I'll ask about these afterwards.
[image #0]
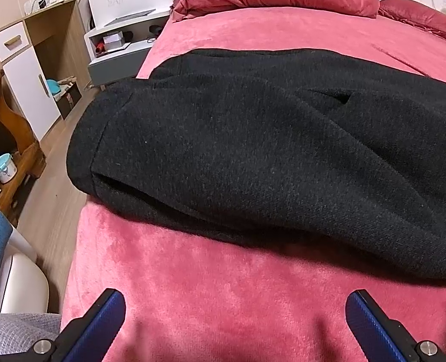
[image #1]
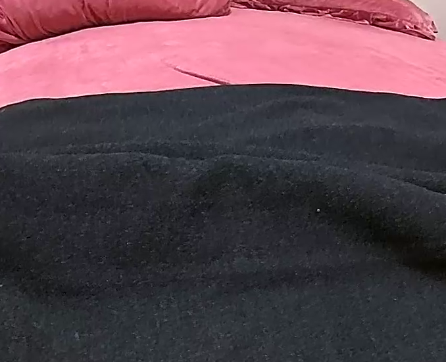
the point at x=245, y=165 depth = 23 centimeters
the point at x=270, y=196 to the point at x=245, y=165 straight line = 2 centimeters
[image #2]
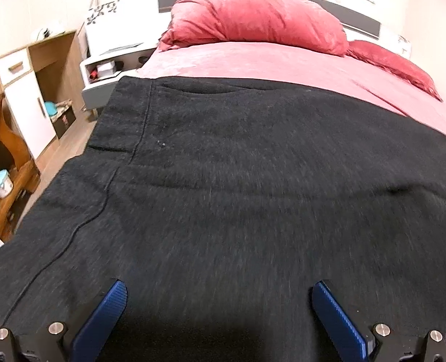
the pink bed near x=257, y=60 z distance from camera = 50 centimeters
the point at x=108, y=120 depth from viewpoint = 19 centimeters
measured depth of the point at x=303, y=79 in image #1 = 53 centimeters
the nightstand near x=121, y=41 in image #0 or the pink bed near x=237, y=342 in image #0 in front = the pink bed
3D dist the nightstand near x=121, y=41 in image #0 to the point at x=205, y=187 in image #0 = 166 centimeters
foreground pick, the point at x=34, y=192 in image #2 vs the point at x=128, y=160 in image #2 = the point at x=128, y=160 in image #2
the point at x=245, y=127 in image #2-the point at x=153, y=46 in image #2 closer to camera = the point at x=245, y=127 in image #2
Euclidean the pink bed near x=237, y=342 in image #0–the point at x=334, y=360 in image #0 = 6 centimeters
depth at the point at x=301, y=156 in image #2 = 17 centimeters
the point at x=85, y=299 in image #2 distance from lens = 9 centimeters
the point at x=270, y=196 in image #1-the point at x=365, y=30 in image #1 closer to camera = the point at x=270, y=196 in image #1
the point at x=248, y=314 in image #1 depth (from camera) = 18 centimeters
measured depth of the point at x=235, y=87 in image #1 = 43 centimeters
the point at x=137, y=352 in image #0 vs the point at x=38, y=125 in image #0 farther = the point at x=38, y=125 in image #0
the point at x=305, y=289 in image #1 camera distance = 20 centimeters
